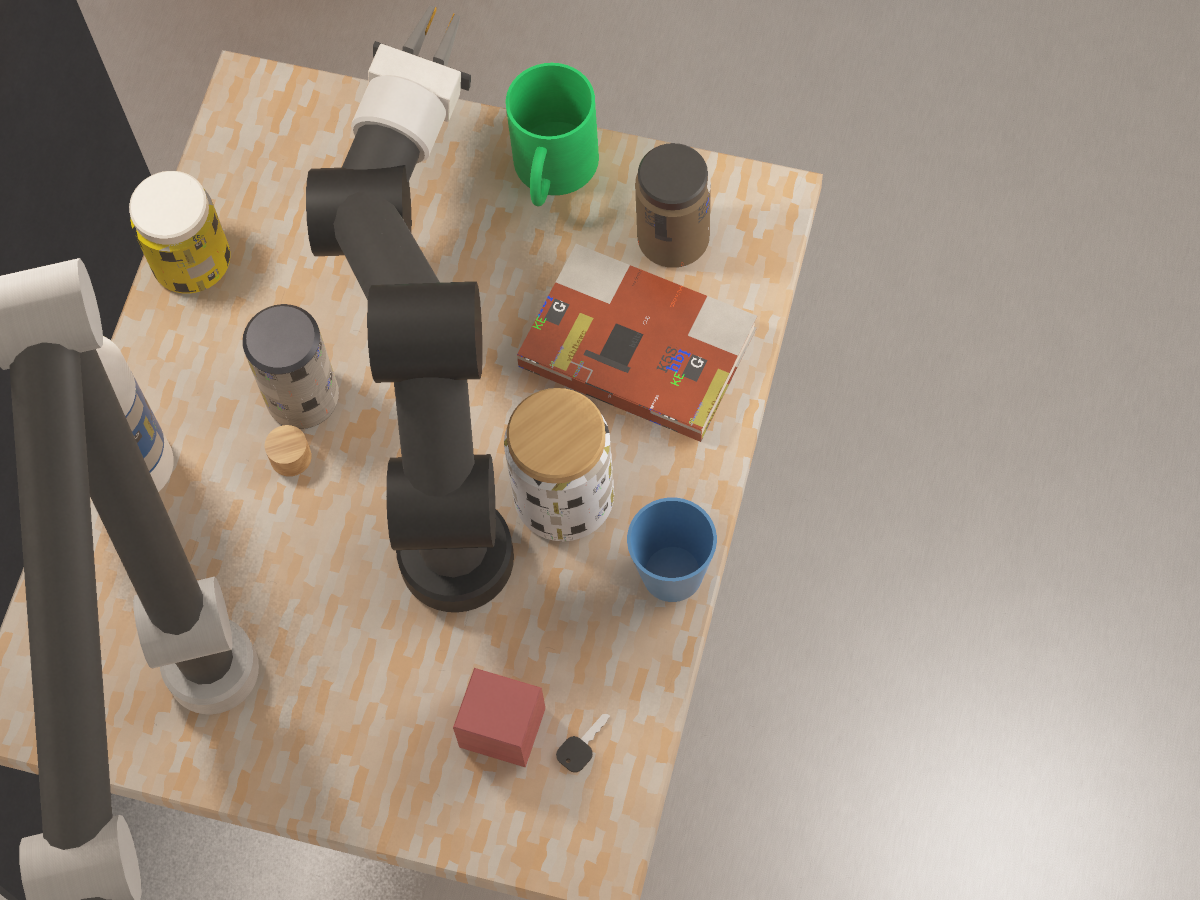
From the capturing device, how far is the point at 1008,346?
3.031m

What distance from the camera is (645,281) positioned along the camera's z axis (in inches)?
79.76

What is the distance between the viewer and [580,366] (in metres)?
1.994

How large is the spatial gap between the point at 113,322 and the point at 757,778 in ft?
3.190

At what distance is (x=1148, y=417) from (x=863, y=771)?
62.1 centimetres

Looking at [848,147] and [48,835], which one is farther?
[848,147]

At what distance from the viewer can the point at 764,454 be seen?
2981mm

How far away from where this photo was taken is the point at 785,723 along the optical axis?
283.3 cm

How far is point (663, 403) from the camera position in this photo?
1977mm

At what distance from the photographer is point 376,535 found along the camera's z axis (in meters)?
1.964

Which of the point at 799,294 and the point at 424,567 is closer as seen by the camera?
the point at 424,567

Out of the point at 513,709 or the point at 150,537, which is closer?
the point at 150,537

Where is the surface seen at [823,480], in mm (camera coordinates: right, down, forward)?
(294, 40, 2963)

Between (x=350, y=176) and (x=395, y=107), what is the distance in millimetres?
74

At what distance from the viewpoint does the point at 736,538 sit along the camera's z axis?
2.935 meters

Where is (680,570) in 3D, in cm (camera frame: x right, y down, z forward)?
(6.9, 10.3, 193.6)

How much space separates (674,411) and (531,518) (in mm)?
162
